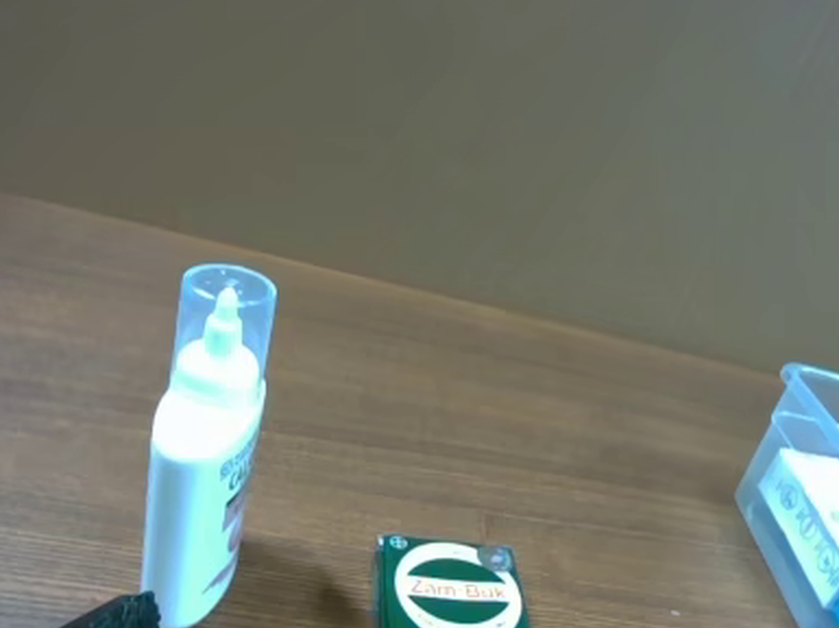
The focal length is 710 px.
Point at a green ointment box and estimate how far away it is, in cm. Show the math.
Pixel: (450, 594)
Opposite edges: (378, 612), (526, 612)
Span in pixels = 526 - 378 = 148 px
Actual span ≈ 6.2 cm
Depth = focal length * actual span / span in pixels = 710 * 6.2 / 148 = 29.7 cm
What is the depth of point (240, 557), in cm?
31.5
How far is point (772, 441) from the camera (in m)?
0.45
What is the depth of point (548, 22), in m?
0.52
